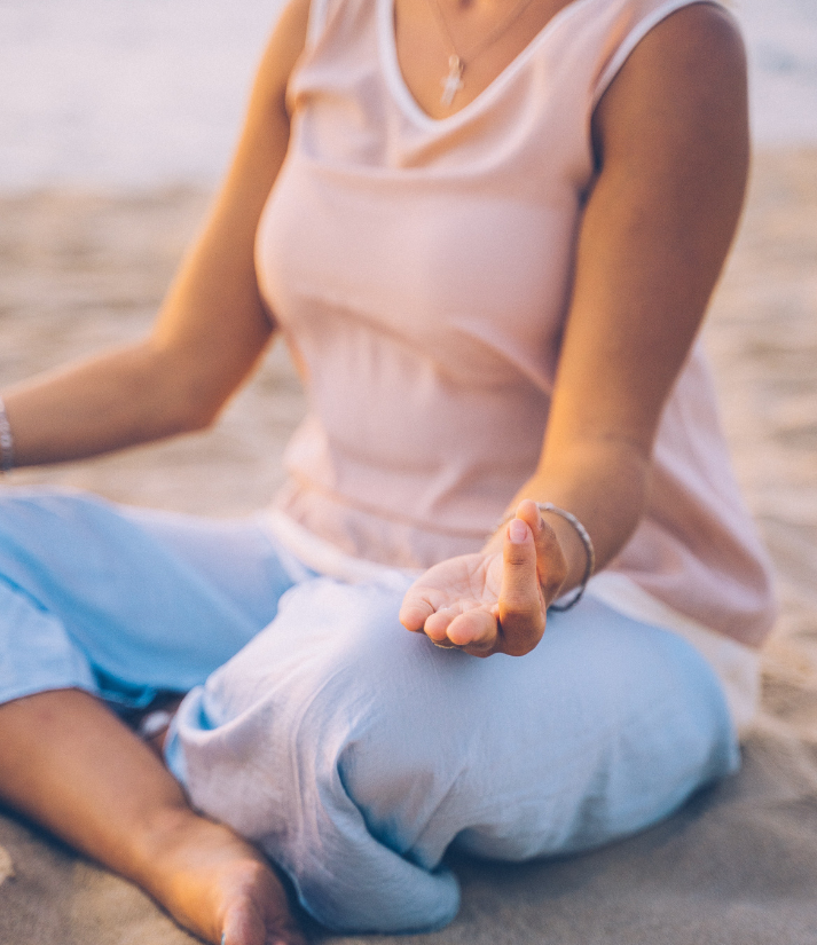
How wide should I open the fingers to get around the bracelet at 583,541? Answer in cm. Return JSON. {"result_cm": 5.8}
